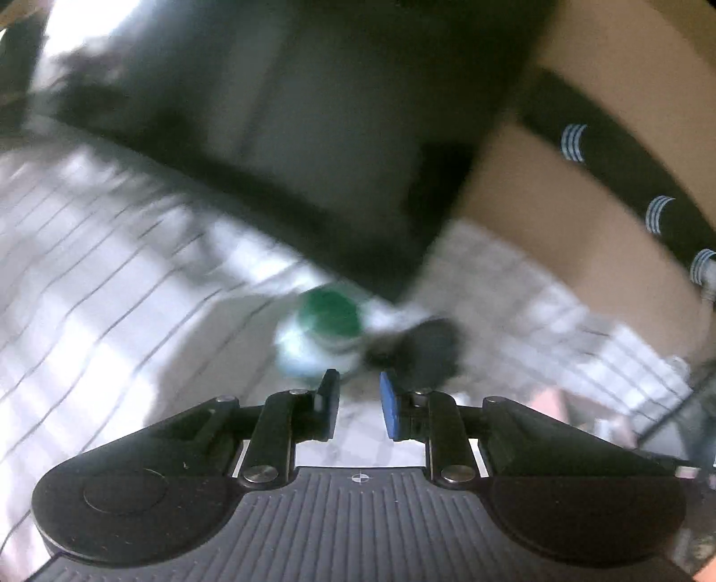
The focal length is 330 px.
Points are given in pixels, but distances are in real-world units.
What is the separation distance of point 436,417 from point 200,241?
15.15 inches

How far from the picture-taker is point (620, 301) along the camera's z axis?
1.235 feet

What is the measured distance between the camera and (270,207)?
12.06 inches

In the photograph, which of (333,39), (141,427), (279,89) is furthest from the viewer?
(279,89)

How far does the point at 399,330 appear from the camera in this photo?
0.387 meters

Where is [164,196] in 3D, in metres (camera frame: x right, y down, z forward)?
(-0.267, -0.136, 0.388)

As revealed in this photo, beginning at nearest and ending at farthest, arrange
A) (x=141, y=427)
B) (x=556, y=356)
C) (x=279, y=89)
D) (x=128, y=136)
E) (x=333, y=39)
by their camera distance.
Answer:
1. (x=141, y=427)
2. (x=333, y=39)
3. (x=279, y=89)
4. (x=128, y=136)
5. (x=556, y=356)

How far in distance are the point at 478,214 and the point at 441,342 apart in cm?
16.7

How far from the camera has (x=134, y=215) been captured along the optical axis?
33.8 centimetres

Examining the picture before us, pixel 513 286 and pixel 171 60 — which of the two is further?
pixel 513 286

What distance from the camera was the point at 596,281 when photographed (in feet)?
1.242

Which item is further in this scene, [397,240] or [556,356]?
[556,356]

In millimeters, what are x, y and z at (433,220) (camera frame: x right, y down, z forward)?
(62, -64, 273)

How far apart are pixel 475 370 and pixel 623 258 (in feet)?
0.860

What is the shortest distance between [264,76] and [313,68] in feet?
0.160

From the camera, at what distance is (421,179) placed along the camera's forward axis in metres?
0.261

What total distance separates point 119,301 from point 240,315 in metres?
0.123

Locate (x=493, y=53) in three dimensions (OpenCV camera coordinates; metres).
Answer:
(0.108, -0.196, 0.202)

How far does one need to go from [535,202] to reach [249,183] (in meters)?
0.328

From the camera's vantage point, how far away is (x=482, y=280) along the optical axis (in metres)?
0.407

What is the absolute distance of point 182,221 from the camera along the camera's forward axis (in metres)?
0.379

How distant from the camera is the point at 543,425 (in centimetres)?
7.4

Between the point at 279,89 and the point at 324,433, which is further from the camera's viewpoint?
the point at 279,89
